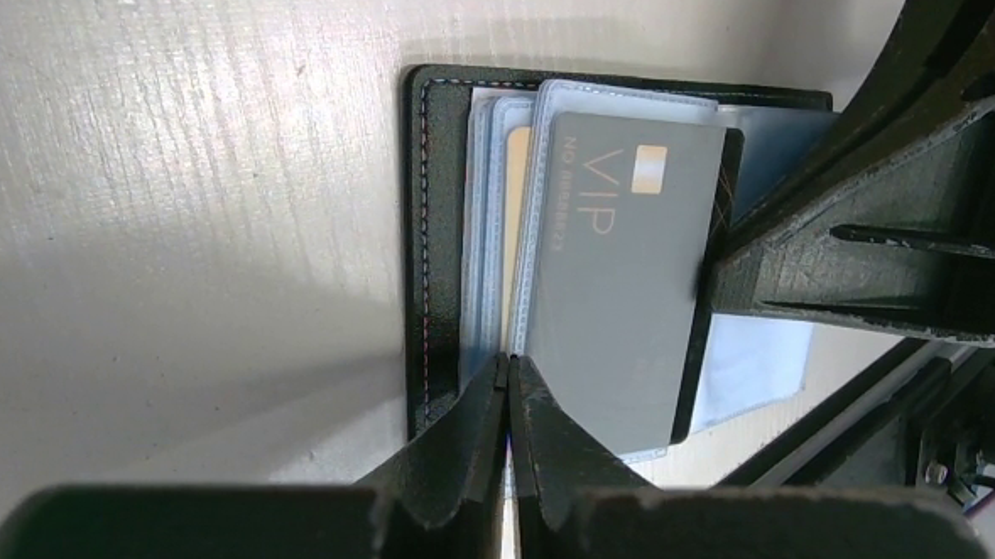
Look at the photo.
Query: Tell me whether the card holder at [434, 88] is left or right of the dark grey card at [630, 181] in the image.
Result: Left.
Query: Along the gripper's pointing axis, does a displacement of 5 cm leave the fingertips short of the plane level with the tan credit card at [517, 147]?
Result: No.
Query: With the dark grey card at [630, 181] as the reference, is the card holder at [434, 88] down or up on screen?
Result: Up.
